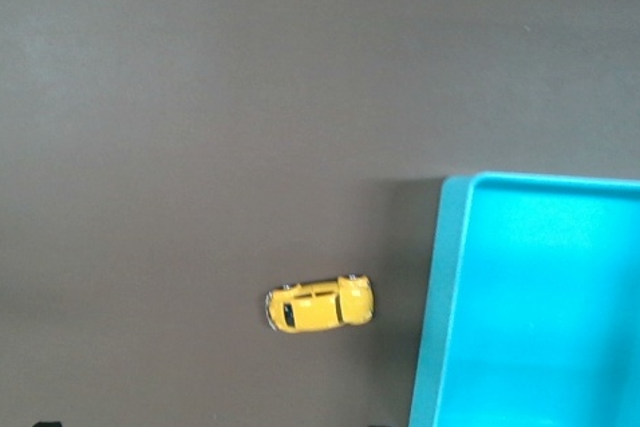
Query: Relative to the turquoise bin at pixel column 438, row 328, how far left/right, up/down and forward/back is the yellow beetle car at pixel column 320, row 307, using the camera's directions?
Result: left by 4.0in, up by 0.6in, forward by 1.7in
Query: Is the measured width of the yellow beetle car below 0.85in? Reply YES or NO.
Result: NO
